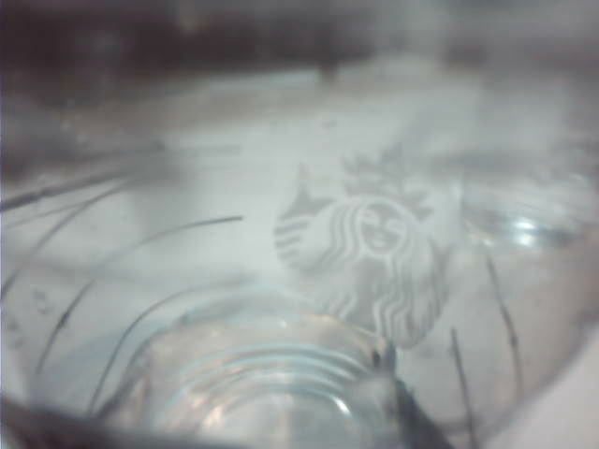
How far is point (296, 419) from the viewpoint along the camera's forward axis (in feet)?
0.440

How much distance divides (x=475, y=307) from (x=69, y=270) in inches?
7.16

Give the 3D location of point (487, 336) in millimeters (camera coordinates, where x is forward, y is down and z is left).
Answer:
(171, 44, -72)

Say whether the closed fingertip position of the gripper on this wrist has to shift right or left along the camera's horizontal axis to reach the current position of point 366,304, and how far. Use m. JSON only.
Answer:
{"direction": "right", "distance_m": 0.035}

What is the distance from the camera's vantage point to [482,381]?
151 millimetres

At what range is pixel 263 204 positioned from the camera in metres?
0.248

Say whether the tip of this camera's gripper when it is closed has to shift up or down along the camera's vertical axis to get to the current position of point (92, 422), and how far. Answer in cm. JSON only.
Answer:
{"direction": "down", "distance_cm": 2.3}

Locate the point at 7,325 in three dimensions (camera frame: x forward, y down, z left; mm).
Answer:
(163, 39, 115)

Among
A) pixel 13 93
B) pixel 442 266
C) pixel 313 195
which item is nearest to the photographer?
pixel 442 266

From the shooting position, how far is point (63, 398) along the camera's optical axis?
0.139 m

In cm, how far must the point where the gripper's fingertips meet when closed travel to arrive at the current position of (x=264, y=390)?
5.1

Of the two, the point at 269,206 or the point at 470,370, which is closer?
the point at 470,370

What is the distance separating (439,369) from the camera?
15.6 centimetres

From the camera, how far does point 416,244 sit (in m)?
0.222

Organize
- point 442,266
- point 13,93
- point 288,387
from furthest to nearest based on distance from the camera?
1. point 13,93
2. point 442,266
3. point 288,387

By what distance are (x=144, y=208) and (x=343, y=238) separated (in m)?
0.113

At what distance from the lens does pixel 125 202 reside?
0.243 m

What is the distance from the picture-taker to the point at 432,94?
1.161 feet

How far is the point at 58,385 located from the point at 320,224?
14.0 cm

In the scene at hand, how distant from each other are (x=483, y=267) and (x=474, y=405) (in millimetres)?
83

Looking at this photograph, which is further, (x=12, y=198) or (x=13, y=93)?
(x=13, y=93)

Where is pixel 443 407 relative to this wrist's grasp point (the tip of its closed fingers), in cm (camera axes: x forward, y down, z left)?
(4.7, 2.3, -5.4)

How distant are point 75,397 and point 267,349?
0.211ft

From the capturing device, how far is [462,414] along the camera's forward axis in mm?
140

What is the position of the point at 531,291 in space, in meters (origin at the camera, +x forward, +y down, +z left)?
(0.196, 0.030, -0.102)

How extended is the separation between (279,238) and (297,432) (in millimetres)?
108
